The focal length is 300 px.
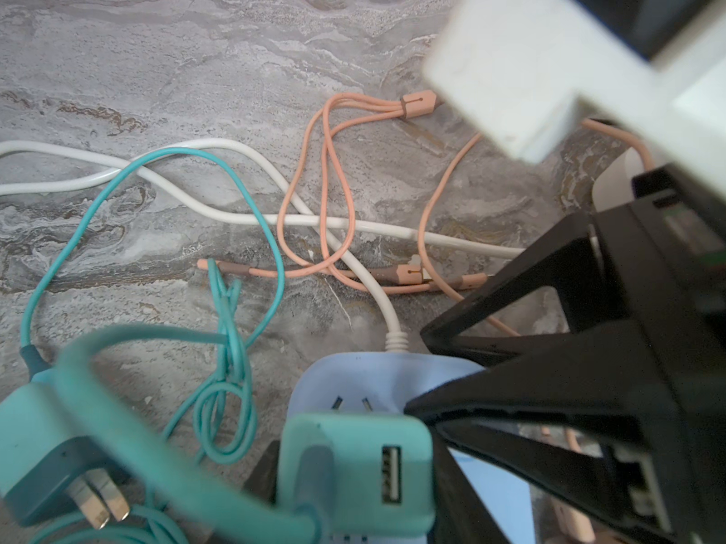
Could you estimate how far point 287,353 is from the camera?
0.538 feet

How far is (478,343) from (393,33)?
244 mm

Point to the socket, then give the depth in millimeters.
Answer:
(379, 376), 131 millimeters

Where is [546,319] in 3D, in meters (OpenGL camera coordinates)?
(0.102, -0.025, -0.174)

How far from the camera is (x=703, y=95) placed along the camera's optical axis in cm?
4.6

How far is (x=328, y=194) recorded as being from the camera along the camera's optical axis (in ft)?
0.657

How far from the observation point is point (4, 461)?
0.361 feet

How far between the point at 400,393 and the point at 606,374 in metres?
0.078

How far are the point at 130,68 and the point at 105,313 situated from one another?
0.187 m

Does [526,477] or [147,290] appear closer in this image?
[526,477]

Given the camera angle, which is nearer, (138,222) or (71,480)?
(71,480)

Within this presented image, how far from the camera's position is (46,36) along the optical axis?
24.8 cm

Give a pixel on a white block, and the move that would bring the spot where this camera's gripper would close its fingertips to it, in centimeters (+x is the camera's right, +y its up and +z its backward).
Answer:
[515,70], offset (3.0, 8.5, 3.9)

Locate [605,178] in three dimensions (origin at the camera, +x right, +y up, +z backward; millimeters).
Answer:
(147, 53, -192)

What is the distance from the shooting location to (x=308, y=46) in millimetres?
248

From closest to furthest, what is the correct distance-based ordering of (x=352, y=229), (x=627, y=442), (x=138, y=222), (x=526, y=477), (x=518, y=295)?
(x=627, y=442) < (x=526, y=477) < (x=518, y=295) < (x=352, y=229) < (x=138, y=222)

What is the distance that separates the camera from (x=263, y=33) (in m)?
0.253

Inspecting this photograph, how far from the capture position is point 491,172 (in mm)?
209

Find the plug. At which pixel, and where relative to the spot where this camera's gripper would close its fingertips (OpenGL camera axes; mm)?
[350,470], offset (0, 5, 16)

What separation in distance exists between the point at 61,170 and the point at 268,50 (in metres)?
0.170
